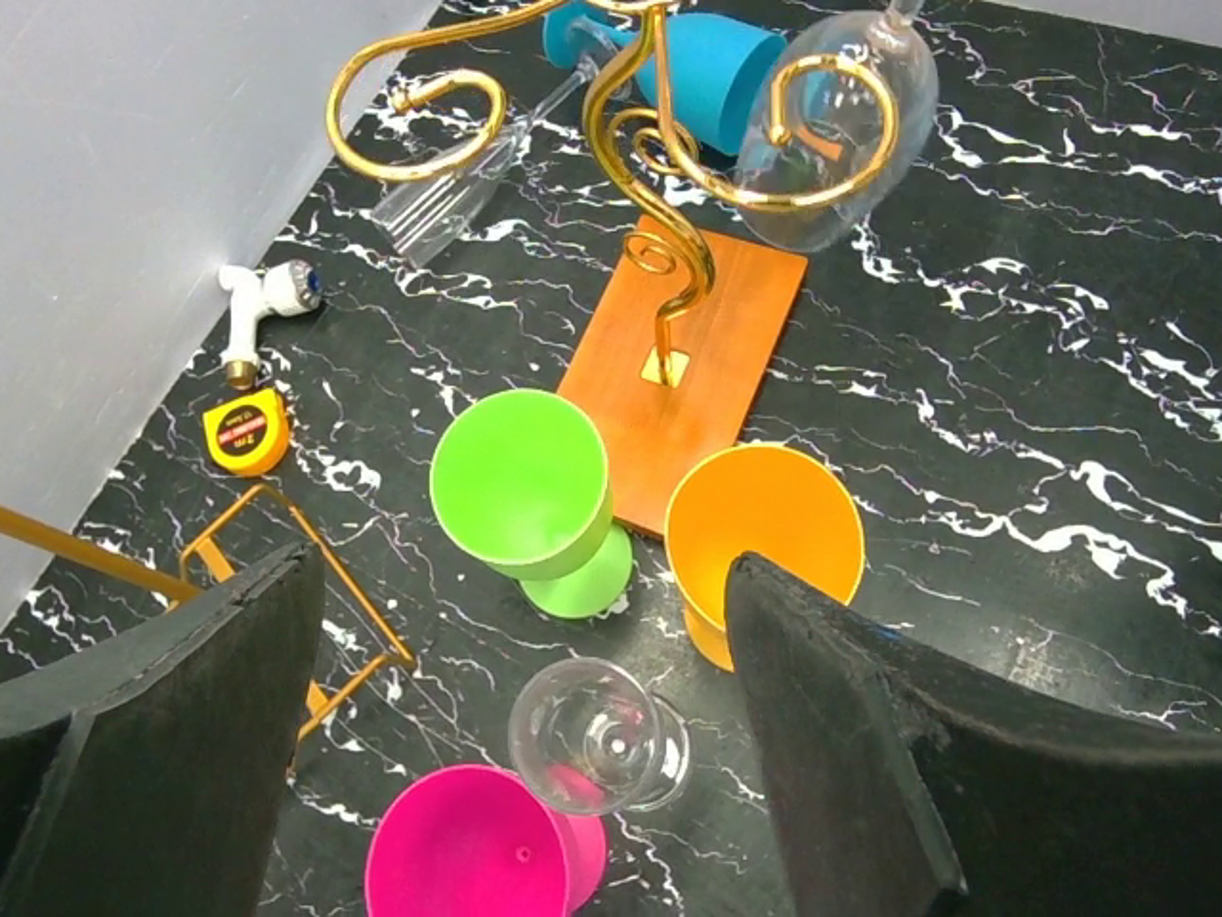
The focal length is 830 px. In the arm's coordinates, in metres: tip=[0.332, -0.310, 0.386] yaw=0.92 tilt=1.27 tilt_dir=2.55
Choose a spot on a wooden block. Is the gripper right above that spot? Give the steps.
Wooden block: at (663, 425)
Where the gripper would land: (610, 682)
Offset right in the picture ≈ 0.022 m
Offset up in the picture ≈ 0.183 m
Picture right, in the arm's axes = (cos(yaw), sin(yaw)) = (cos(0.92), sin(0.92)) = (0.606, 0.796)
Picture up, in the arm's axes = (-sin(yaw), cos(yaw)) = (-0.796, 0.606)
Move = offset right × picture right + offset up × picture up = 0.022 × (0.606, 0.796) + 0.183 × (-0.796, 0.606) = (-0.132, 0.128) m
Goal = tip + move = (0.332, -0.310) + (-0.132, 0.128) = (0.200, -0.182) m
Distance to move = √((-0.132)² + 0.128²) = 0.184 m
Lined up (within 0.02 m)? 0.184 ≥ 0.02, so no
